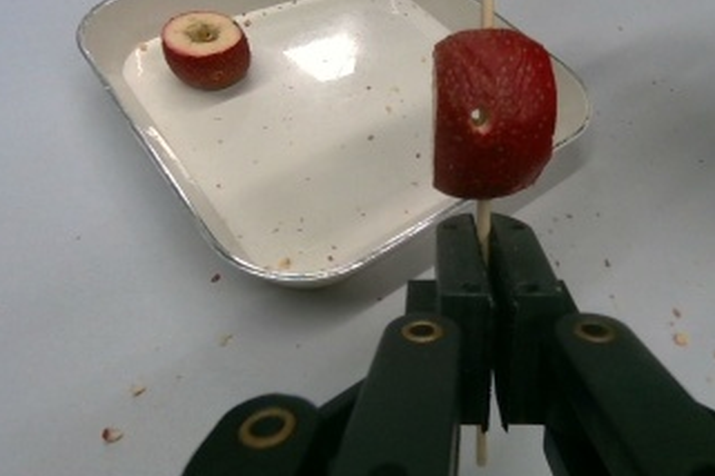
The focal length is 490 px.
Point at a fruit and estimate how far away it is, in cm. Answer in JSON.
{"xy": [493, 114], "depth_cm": 7.9}
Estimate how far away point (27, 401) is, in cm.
11.6
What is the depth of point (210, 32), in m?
0.178
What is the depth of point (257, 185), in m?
0.159
